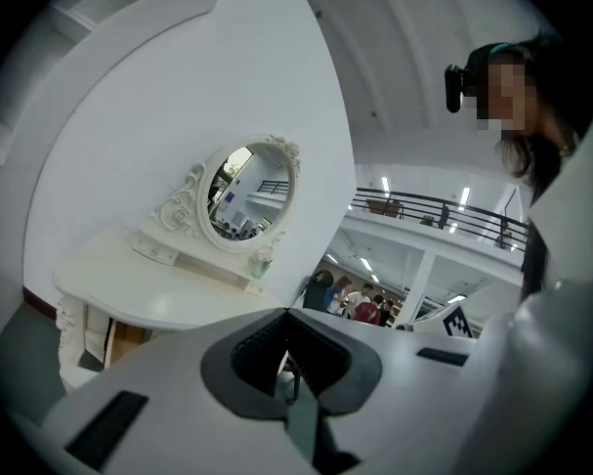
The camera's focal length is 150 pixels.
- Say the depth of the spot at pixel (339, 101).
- 0.950 m, roughly.
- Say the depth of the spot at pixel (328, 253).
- 5.615 m, roughly.
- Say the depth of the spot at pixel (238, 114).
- 0.556 m, roughly.
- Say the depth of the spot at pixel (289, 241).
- 0.997 m, roughly.
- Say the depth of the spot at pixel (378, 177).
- 4.380 m, roughly.
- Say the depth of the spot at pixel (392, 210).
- 2.982 m, roughly.
